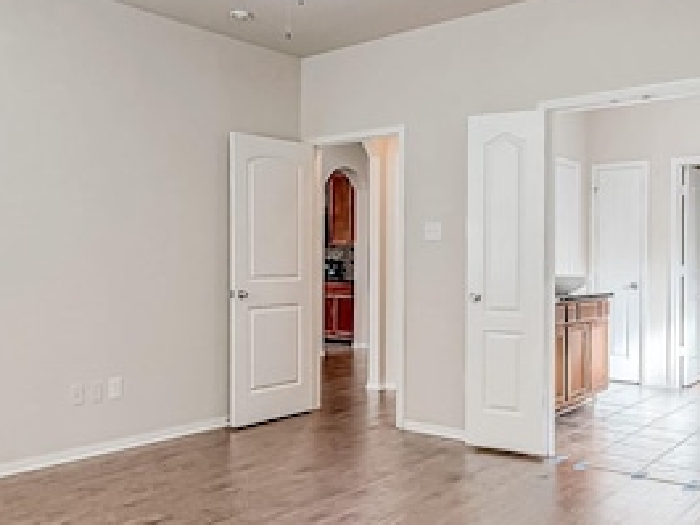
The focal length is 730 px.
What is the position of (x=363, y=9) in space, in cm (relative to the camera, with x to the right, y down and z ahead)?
(5, -165, 485)

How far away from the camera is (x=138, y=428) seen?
15.5 ft

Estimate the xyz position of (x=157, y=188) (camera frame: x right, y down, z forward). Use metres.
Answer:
(-1.33, -0.50, 4.86)

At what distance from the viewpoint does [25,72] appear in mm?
4089

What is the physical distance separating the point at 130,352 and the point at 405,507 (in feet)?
6.75

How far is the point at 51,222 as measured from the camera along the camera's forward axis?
421 centimetres

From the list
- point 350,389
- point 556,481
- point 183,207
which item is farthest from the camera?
point 350,389

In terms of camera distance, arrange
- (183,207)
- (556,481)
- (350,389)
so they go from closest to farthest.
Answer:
(556,481), (183,207), (350,389)

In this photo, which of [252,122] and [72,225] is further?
[252,122]

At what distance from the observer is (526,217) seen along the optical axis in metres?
4.84

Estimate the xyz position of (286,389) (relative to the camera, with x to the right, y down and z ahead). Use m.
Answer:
(-0.53, 0.99, 5.67)

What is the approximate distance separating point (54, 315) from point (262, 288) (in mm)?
1696

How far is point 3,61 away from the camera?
3.98 meters

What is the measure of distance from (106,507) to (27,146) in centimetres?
211

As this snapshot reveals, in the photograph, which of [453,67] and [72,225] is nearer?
[72,225]

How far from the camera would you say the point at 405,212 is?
215 inches

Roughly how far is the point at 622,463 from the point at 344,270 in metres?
6.12

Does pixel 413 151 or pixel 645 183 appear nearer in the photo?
pixel 413 151

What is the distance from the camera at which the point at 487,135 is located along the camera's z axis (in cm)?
500

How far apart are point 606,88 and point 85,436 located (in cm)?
380

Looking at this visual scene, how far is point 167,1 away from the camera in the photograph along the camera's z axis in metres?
4.59

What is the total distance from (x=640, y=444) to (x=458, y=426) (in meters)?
1.17

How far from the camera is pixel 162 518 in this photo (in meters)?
3.43
